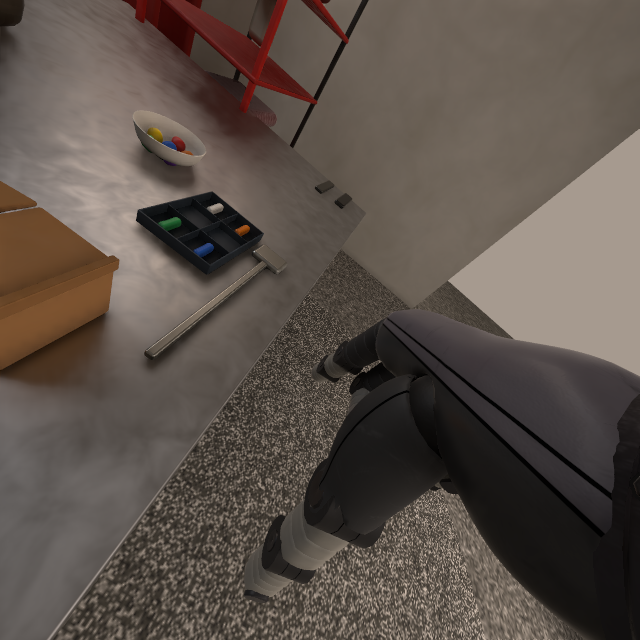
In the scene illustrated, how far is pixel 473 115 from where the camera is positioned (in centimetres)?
207.6

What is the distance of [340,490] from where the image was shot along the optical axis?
80 mm

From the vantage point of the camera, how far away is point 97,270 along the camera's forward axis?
11.33 inches

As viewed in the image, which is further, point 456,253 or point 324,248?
point 456,253

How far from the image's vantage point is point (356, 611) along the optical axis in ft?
3.416

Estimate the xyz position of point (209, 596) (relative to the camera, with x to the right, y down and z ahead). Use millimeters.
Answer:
(-349, 874, 843)

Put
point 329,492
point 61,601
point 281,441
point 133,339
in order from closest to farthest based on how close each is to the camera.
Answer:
point 329,492 < point 61,601 < point 133,339 < point 281,441

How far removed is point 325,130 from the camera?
2.423m

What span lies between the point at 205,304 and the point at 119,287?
0.403 feet

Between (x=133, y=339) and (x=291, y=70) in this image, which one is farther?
(x=291, y=70)

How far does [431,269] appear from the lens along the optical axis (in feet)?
9.200

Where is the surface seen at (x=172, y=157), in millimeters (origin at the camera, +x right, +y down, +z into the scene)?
(-349, -384, 630)

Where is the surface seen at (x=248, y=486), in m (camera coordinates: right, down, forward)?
(-0.291, 0.678, 1.085)

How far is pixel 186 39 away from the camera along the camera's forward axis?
2.050 metres

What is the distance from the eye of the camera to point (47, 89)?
577 millimetres

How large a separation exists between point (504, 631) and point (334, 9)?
158.92 inches

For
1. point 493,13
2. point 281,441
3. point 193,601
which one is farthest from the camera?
point 493,13

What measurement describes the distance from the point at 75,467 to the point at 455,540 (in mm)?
1943

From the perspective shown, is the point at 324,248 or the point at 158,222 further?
the point at 324,248

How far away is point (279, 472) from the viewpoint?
1186 millimetres

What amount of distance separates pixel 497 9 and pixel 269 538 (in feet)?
9.731

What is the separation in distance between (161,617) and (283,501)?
18.80 inches

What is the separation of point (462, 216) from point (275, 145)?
1.969m
